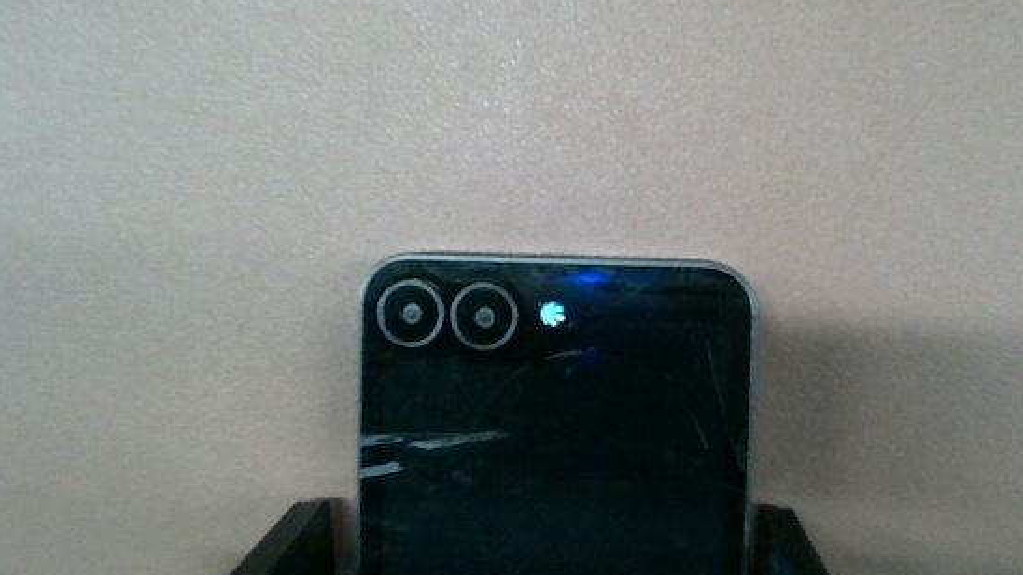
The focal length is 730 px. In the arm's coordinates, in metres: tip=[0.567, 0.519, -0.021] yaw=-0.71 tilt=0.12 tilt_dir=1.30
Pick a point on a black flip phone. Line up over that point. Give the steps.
Black flip phone: at (555, 476)
Going straight down, the gripper lands at: (550, 525)
Gap right in the picture ≈ 0.004 m
Gap up in the picture ≈ 0.020 m
Picture right, in the arm's axes = (cos(yaw), sin(yaw)) = (cos(-0.71), sin(-0.71)) = (0.758, -0.652)
Picture up, in the arm's axes = (-sin(yaw), cos(yaw)) = (0.652, 0.758)
Move = gap right × picture right + gap up × picture up = 0.004 × (0.758, -0.652) + 0.020 × (0.652, 0.758) = (0.016, 0.013) m
New position = tip + move = (0.567, 0.519) + (0.016, 0.013) = (0.583, 0.532) m
Length of the move = √(0.016² + 0.013²) = 0.021 m
Already lined up (within 0.02 m)? 0.021 ≥ 0.02, so no
